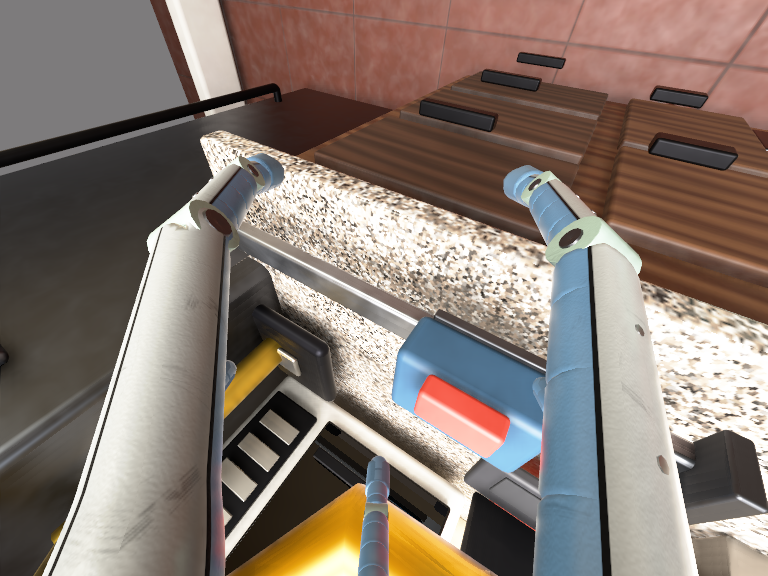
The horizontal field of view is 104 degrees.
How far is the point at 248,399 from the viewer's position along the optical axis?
637mm

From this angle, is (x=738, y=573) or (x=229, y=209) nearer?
(x=229, y=209)

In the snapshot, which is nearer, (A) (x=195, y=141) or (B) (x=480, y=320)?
(B) (x=480, y=320)

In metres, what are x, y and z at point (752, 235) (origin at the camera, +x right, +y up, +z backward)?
(0.428, 0.061, -0.349)

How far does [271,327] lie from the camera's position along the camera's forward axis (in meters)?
0.521

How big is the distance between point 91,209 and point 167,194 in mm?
137

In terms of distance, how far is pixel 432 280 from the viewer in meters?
0.323

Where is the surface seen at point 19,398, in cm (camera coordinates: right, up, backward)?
(-42.5, -12.9, -35.1)

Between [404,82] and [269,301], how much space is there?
0.966 metres

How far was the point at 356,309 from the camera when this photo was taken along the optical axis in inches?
12.43

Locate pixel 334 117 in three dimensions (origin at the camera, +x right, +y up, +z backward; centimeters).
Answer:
(-17.4, 59.8, -105.5)

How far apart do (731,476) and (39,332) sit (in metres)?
0.718

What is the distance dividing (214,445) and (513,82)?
2.337ft

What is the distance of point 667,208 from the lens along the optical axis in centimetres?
38.4

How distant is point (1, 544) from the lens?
1.117ft

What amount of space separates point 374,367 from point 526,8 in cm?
100.6

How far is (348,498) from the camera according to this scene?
29.4cm

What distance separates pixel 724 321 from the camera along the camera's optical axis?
21.6 cm

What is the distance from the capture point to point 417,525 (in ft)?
0.906

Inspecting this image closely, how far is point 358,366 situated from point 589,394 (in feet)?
1.798

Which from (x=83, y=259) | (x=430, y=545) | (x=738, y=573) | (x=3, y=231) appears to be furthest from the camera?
(x=3, y=231)

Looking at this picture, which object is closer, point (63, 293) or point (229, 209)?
point (229, 209)

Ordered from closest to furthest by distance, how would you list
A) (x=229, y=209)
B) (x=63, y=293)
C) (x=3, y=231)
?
(x=229, y=209), (x=63, y=293), (x=3, y=231)
